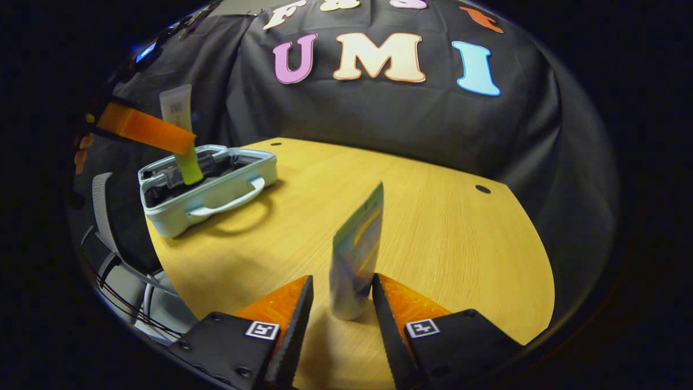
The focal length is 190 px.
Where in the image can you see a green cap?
(191, 171)

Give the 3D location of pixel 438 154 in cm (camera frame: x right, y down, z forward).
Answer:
(35.7, -18.0, 63.6)

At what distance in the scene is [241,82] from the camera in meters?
0.792

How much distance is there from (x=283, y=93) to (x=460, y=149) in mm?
848

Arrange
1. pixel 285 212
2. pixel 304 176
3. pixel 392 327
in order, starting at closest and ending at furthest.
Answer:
1. pixel 392 327
2. pixel 285 212
3. pixel 304 176

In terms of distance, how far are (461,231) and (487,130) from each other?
0.525 meters

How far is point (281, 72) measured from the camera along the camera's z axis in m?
0.688

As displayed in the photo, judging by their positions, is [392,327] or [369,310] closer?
[392,327]

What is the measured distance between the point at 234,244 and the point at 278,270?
0.094 m

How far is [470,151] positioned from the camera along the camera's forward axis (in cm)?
57.5

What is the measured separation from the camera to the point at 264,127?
891 millimetres

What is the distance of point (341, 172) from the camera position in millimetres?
507

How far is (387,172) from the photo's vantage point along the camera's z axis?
53.8 cm

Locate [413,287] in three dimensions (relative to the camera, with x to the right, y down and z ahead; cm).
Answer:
(8.5, 13.2, 19.5)

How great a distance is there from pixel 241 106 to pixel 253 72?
10.29 inches

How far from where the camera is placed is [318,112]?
740mm

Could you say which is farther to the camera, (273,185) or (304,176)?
(304,176)

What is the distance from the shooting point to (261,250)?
0.236m
